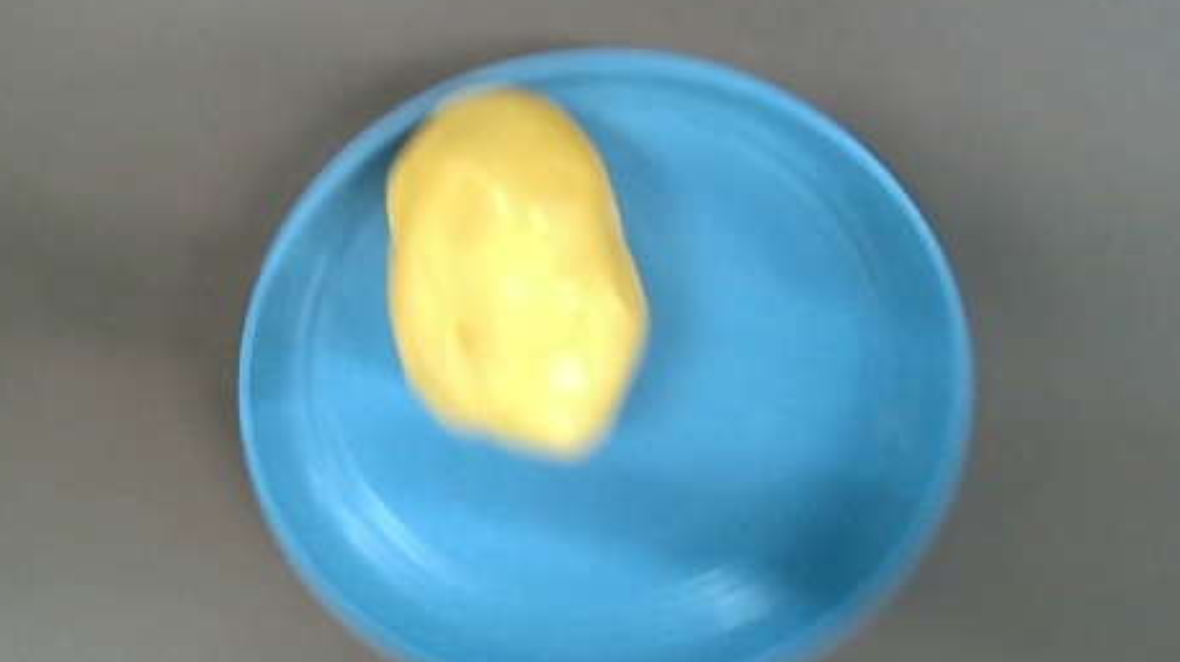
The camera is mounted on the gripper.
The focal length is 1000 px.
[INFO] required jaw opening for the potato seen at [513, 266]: 2.3 inches
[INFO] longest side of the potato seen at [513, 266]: 3.3 inches
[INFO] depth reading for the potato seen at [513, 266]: 8.7 inches
